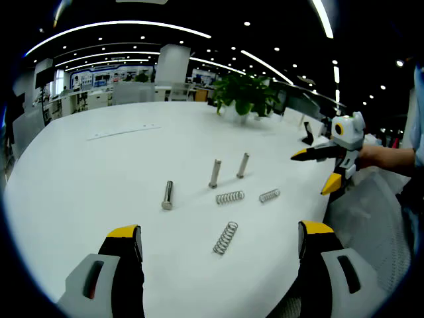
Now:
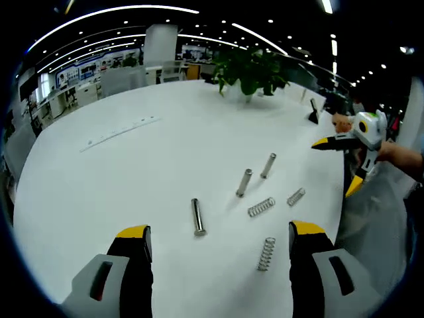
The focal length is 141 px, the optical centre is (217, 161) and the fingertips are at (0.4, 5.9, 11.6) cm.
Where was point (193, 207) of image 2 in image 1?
[167, 186]
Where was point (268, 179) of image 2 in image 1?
[244, 179]
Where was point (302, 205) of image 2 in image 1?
[275, 204]
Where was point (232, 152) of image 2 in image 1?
[215, 156]
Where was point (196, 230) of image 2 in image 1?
[163, 201]
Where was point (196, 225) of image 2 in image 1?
[164, 199]
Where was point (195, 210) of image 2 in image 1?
[167, 188]
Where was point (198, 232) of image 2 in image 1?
[164, 203]
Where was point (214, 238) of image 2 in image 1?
[180, 215]
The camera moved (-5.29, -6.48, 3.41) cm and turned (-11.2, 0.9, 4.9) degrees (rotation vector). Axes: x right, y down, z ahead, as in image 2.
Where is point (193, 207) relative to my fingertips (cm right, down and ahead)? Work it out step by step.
Match in image 1: (167, 186)
Lens distortion: small
Without the rotation = (167, 186) rotated by (11.2, -0.9, -4.9) degrees = (167, 162)
Disparity in y = 162 − 207 = -45 px
Pixels from centre = 162 − 161 = 1 px
Depth = (focal length × move down − pixels from centre × move ahead) ÷ disparity = (141 × (-6.48) − 1 × 3.41) ÷ (-45) = (-913.68 − 3.41) ÷ (-45) = -917.09 ÷ (-45) = 20.4 cm
Right of the camera ≈ -3.6 cm
Down from the camera ≈ 7.0 cm
From the fingertips = (right, down, depth) − fingertips = (-3.6, 7.0, 20.4) − (0.4, 5.9, 11.6) = (-4.0, 1.1, 8.8) cm
Between the fingers? no
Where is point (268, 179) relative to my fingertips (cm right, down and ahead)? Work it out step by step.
Match in image 1: (244, 179)
Lens distortion: small
Without the rotation = (244, 179) rotated by (11.2, -0.9, -4.9) degrees = (242, 149)
Disparity in y = 149 − 179 = -30 px
Pixels from centre = 149 − 161 = -12 px
Depth = (focal length × move down − pixels from centre × move ahead) ÷ disparity = (141 × (-6.48) − (-12) × 3.41) ÷ (-30) = (-913.68 − (-40.92)) ÷ (-30) = -872.76 ÷ (-30) = 29.1 cm
Right of the camera ≈ 11.0 cm
Down from the camera ≈ 4.0 cm
From the fingertips = (right, down, depth) − fingertips = (11.0, 4.0, 29.1) − (0.4, 5.9, 11.6) = (10.6, -1.9, 17.5) cm
Between the fingers? no
